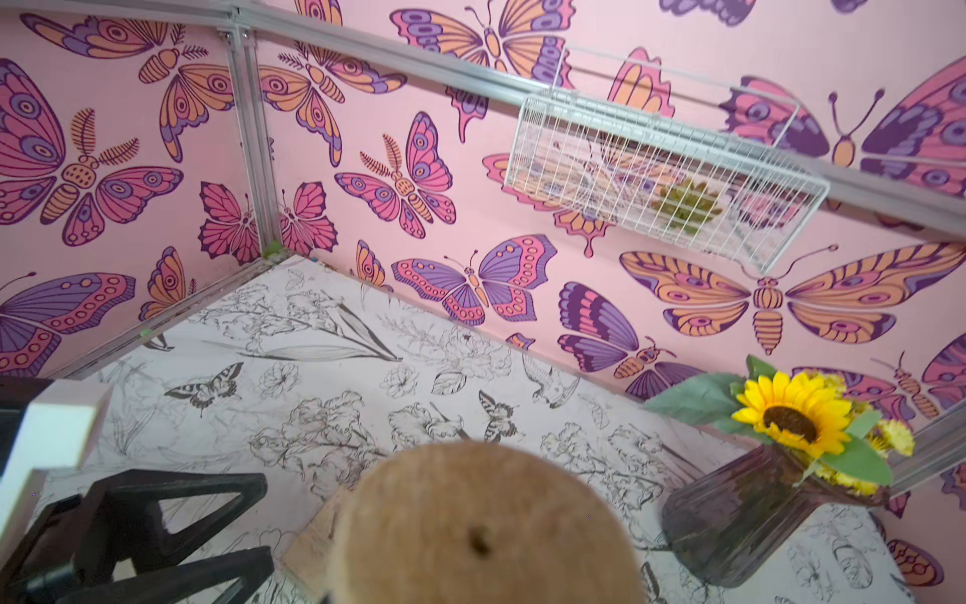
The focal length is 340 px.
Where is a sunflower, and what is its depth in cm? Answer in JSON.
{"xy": [796, 409], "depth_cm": 29.7}
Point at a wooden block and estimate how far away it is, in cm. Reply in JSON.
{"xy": [307, 554], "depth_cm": 8.5}
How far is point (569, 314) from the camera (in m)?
0.623
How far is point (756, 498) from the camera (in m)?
0.359
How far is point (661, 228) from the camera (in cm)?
35.9
